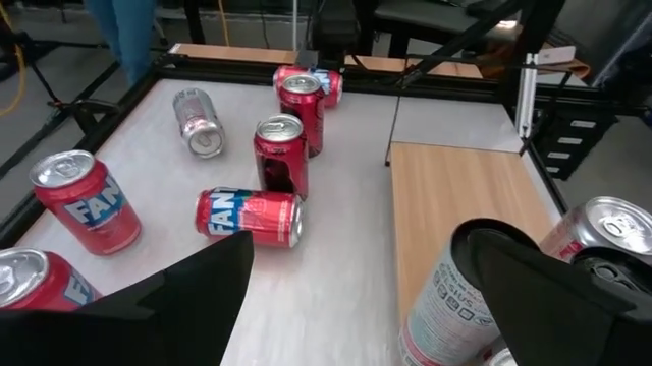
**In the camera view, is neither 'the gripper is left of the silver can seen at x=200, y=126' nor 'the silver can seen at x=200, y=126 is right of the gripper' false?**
No

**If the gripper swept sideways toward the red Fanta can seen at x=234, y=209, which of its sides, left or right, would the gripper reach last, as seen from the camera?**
Left

